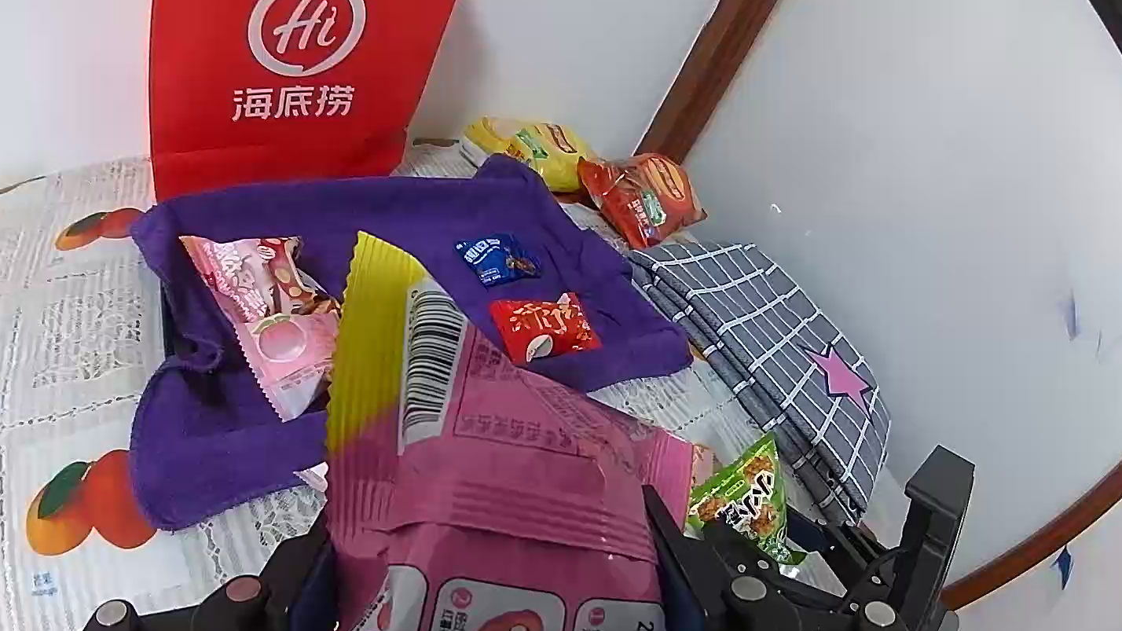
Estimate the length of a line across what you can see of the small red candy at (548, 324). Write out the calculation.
Real size: about 6.1 cm
Endpoints: (500, 335), (586, 316)
Size in pixels = sqrt((586 - 500)^2 + (335 - 316)^2) = 88 px
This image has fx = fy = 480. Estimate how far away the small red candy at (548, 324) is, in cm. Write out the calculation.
Distance from the camera = focal length * real size / size in pixels = 480 * 6.1 / 88 = 33.3 cm
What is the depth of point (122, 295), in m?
0.243
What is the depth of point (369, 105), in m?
0.335
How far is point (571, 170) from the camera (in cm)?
50.0
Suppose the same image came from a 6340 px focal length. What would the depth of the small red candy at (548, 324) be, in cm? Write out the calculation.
Distance from the camera = focal length * real size / size in pixels = 6340 * 6.1 / 88 = 439.5 cm
